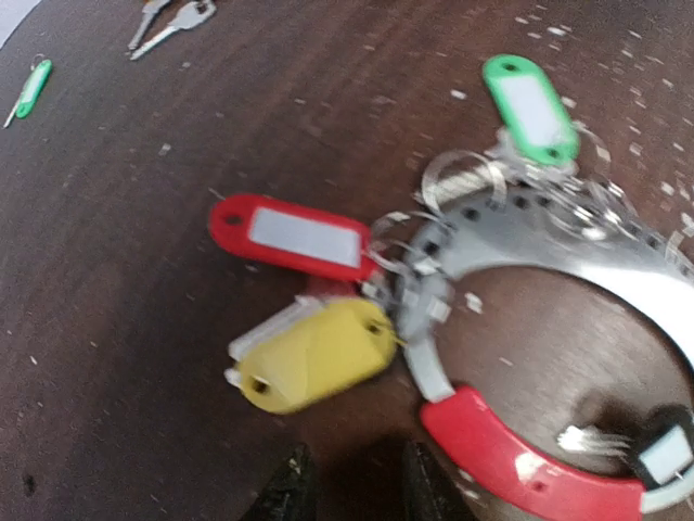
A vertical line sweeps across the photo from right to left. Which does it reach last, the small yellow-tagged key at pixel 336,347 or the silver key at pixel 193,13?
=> The silver key
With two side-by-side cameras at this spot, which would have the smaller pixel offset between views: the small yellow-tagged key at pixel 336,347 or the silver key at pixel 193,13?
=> The silver key
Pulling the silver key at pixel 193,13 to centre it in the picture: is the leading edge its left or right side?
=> Right
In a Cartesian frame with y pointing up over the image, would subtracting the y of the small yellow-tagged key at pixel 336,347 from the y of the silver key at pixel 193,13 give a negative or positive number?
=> Positive
